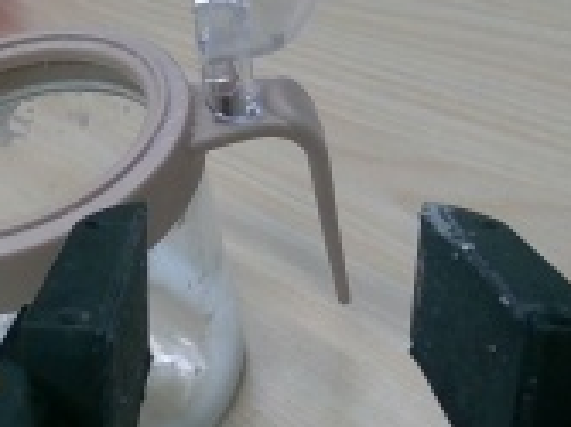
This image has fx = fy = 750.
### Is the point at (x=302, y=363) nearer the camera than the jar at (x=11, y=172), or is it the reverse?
the jar at (x=11, y=172)

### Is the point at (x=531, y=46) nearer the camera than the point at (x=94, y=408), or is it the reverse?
the point at (x=94, y=408)

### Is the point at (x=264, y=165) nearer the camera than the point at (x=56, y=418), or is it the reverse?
the point at (x=56, y=418)

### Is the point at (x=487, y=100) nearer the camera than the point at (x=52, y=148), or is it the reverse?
the point at (x=52, y=148)

